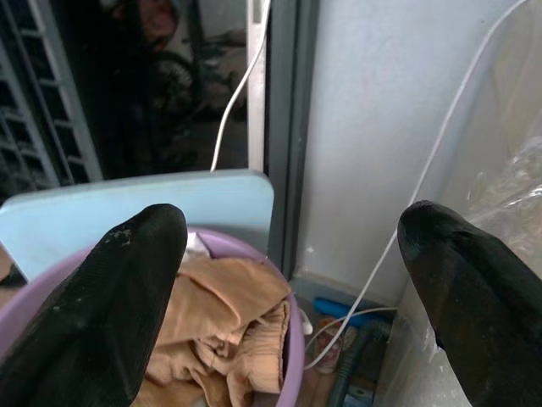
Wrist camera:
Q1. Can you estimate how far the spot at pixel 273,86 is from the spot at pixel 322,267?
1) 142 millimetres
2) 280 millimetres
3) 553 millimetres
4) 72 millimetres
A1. 3)

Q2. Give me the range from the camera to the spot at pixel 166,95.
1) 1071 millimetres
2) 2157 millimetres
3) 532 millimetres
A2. 1)

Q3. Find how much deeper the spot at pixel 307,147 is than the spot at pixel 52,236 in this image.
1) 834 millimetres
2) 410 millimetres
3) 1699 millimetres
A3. 2)

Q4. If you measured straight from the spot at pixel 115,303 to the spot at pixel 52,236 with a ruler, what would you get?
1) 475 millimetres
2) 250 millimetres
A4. 1)

